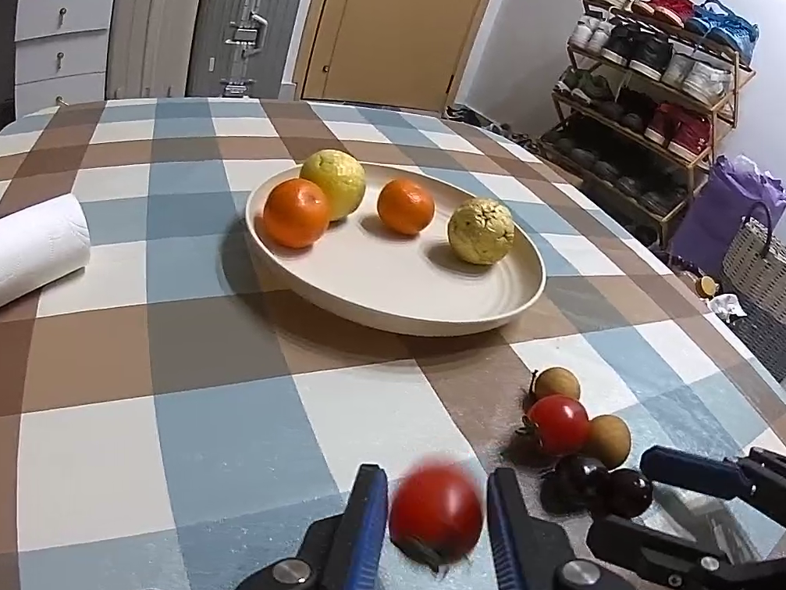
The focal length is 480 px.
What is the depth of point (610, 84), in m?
1.886
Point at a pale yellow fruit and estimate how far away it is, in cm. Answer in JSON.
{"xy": [336, 183], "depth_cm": 35.5}
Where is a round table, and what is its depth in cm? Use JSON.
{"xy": [83, 365], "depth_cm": 21.6}
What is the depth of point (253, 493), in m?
0.204
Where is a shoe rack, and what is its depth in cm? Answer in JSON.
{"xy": [652, 93], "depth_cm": 173.8}
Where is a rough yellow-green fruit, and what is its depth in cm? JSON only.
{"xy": [481, 230], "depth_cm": 36.9}
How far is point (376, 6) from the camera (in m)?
2.197
